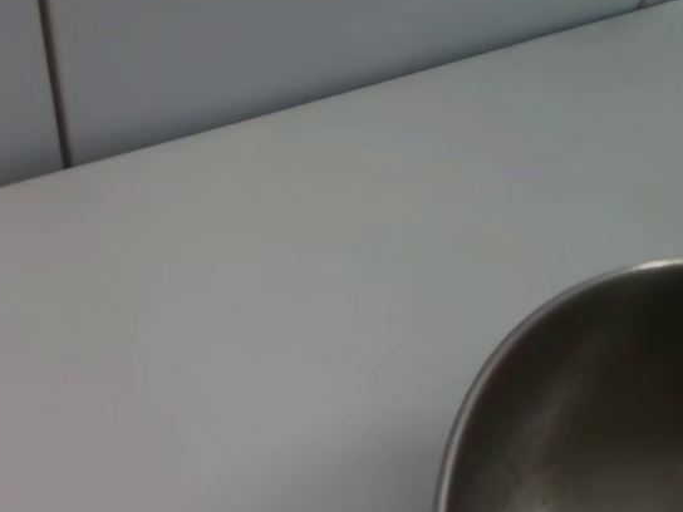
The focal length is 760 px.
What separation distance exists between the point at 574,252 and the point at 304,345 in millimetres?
139

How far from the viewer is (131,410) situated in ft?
0.889

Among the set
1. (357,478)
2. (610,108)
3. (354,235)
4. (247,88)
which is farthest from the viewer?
(610,108)

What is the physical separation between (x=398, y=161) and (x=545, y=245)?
82mm

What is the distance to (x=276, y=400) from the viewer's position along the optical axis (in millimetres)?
282

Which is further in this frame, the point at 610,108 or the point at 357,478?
the point at 610,108

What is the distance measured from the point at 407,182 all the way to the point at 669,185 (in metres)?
0.139

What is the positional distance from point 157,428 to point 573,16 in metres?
0.380

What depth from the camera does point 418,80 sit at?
428 mm

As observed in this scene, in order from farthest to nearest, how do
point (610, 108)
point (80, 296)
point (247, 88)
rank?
point (610, 108) → point (247, 88) → point (80, 296)

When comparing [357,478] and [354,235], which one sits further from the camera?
[354,235]

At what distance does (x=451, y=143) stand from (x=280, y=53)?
9.9 cm

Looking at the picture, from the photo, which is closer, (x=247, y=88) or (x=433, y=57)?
(x=247, y=88)

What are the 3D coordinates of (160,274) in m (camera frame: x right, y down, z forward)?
(-0.074, 0.007, 0.313)

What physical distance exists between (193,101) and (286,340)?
14.0 cm

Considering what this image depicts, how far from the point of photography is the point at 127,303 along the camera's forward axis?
0.989 feet

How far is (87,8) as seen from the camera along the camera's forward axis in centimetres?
30.9

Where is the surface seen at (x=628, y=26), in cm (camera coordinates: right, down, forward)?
(18.6, -14.9, 50.1)

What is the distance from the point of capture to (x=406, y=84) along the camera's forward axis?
425mm

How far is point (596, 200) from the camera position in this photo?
38.3 cm

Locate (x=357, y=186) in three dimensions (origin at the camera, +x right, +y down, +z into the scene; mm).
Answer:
(7, -33, 364)

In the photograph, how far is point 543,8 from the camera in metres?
0.476

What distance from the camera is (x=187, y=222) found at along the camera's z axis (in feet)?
1.094
